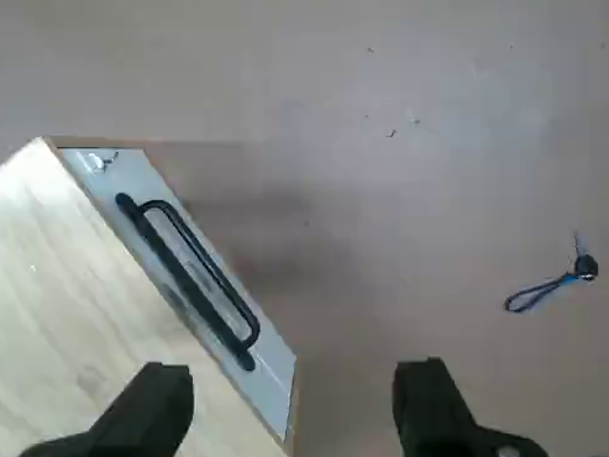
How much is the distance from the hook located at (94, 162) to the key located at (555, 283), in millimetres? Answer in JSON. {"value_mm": 548}
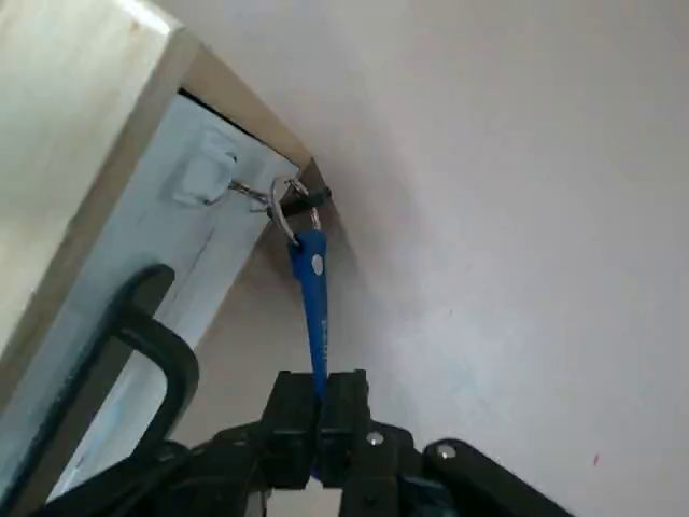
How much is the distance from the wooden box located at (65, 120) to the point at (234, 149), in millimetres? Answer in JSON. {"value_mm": 58}
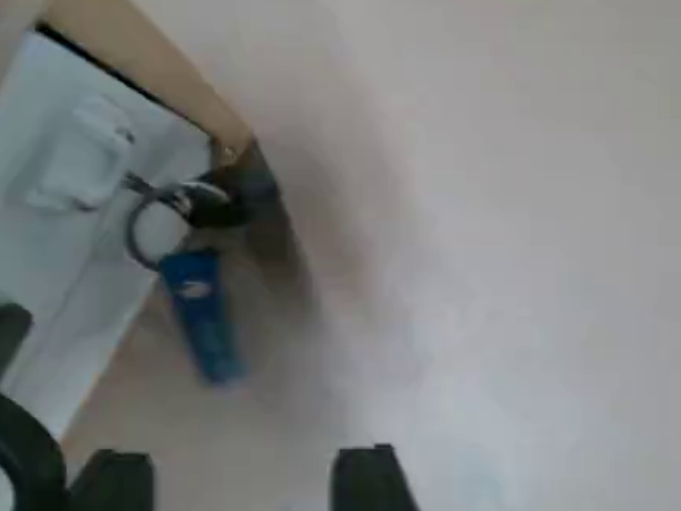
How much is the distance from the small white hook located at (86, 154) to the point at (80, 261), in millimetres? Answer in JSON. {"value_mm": 49}
